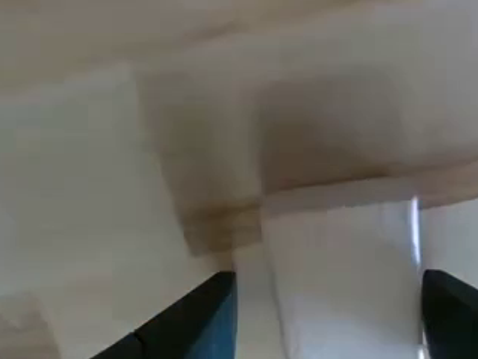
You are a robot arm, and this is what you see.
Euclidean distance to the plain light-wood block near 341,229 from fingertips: 0.9 in
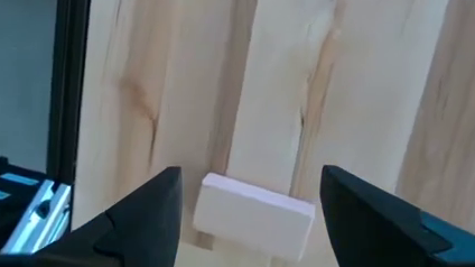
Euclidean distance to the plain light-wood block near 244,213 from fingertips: 3.5 in
